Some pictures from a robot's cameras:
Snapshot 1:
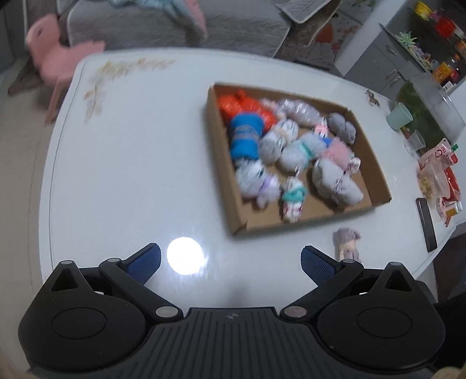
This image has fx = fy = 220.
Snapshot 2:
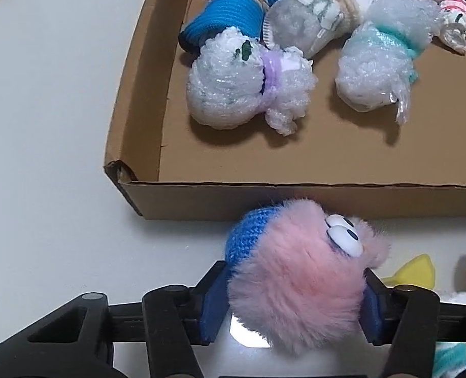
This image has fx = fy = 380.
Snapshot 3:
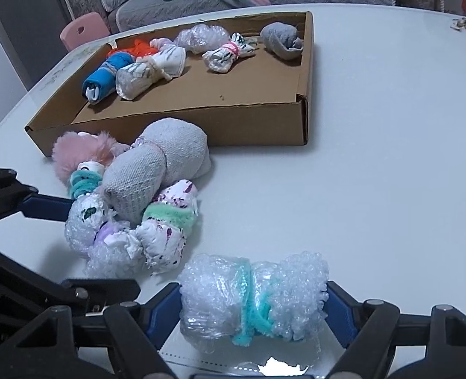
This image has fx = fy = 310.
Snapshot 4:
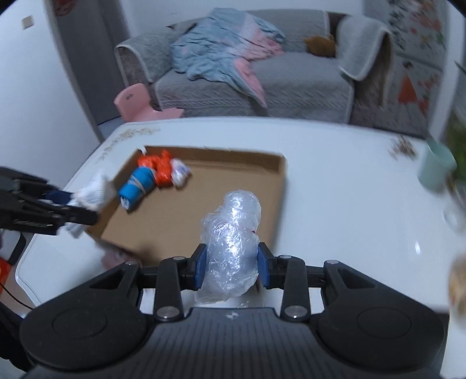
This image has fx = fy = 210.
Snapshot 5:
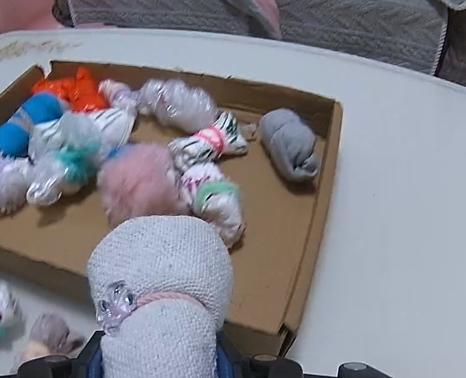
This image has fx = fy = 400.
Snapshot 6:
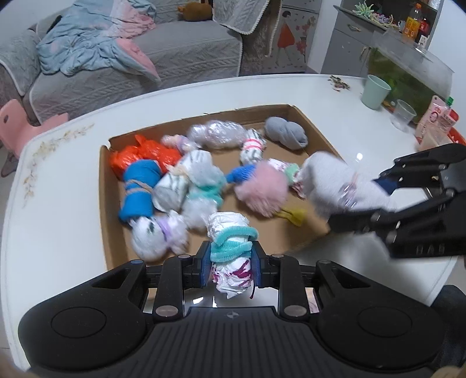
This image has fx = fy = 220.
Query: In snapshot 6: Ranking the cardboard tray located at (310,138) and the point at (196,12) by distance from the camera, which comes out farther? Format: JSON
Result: {"value": "point at (196,12)"}
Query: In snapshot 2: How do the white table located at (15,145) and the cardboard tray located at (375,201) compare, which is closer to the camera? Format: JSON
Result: {"value": "cardboard tray"}
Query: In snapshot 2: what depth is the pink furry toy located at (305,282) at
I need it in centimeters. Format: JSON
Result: {"value_cm": 12.6}
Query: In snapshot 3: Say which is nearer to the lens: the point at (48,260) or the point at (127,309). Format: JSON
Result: {"value": "point at (127,309)"}
